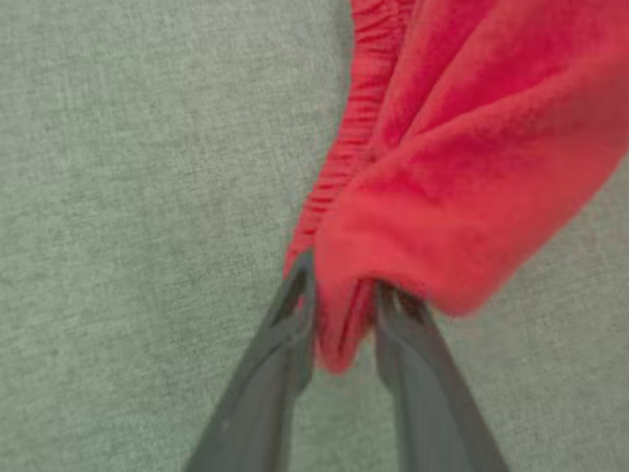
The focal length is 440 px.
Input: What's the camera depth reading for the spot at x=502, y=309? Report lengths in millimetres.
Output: 138
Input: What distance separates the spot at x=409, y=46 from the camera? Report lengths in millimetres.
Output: 117
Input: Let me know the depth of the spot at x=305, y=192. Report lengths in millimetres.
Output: 141
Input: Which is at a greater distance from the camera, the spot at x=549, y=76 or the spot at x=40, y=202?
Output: spot at x=40, y=202
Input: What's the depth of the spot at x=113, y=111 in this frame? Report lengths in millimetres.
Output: 142
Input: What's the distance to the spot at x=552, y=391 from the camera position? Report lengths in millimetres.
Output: 135
